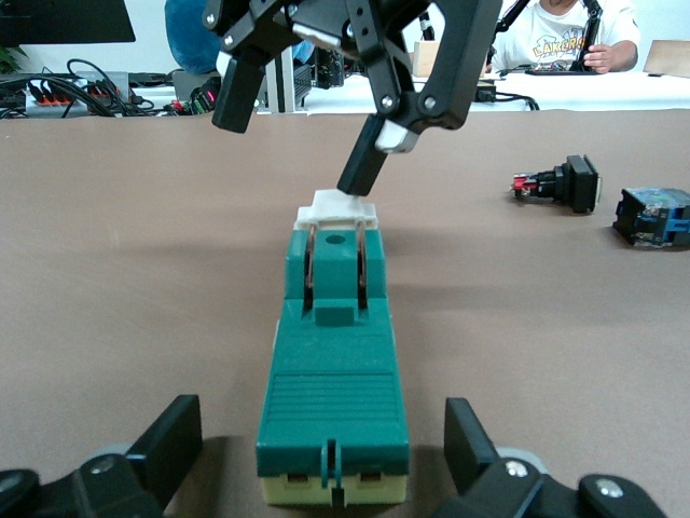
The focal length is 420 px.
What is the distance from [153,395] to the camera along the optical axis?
0.555ft

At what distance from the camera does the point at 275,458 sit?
115 millimetres

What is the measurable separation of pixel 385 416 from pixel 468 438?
0.025 meters

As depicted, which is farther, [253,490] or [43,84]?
[43,84]

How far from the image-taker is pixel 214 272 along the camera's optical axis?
252 mm

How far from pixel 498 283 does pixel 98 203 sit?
1.056ft

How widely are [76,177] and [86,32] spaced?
0.718 meters

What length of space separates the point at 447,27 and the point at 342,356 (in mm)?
145

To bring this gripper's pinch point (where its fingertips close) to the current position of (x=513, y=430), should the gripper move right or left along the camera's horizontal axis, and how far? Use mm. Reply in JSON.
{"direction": "right", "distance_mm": 72}

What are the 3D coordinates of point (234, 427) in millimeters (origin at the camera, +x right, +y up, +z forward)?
(-43, -61, 156)

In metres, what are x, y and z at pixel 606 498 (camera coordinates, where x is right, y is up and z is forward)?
(0.057, -0.052, 0.092)

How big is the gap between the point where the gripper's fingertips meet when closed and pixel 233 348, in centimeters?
5.7

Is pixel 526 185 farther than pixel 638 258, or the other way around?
pixel 526 185

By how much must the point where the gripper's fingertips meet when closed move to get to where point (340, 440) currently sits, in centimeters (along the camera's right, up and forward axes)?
(0.8, 1.3, -4.9)

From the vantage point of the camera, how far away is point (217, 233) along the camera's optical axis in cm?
29.7

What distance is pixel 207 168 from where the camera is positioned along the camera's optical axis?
1.404ft

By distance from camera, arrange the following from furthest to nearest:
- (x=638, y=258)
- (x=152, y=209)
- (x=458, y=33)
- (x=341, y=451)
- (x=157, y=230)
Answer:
(x=152, y=209), (x=157, y=230), (x=638, y=258), (x=458, y=33), (x=341, y=451)

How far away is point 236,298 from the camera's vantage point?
229mm

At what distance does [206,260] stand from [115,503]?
0.619ft

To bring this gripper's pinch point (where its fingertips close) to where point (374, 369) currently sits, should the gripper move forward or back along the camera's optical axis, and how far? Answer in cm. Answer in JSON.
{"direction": "back", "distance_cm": 2.7}

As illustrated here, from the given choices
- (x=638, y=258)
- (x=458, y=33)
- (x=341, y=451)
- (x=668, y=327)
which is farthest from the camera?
(x=638, y=258)

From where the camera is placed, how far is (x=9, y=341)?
198mm

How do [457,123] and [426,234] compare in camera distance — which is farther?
[426,234]

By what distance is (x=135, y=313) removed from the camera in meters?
0.217

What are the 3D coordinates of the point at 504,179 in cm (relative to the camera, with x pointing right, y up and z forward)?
(14.9, 8.1, 40.0)

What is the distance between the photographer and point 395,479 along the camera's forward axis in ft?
0.399

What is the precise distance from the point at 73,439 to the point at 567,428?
182mm
